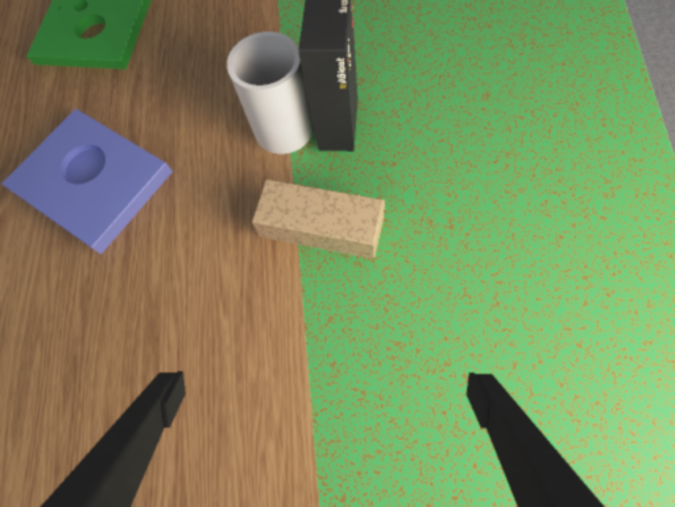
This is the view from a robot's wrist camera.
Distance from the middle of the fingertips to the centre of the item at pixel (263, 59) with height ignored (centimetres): 22.7
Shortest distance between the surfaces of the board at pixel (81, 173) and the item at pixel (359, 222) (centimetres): 8.6
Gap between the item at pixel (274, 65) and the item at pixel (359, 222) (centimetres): 3.8
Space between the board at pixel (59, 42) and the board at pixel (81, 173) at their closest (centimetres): 5.3
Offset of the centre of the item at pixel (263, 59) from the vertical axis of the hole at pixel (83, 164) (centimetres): 15.8
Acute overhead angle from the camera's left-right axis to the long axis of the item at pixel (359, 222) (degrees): 14
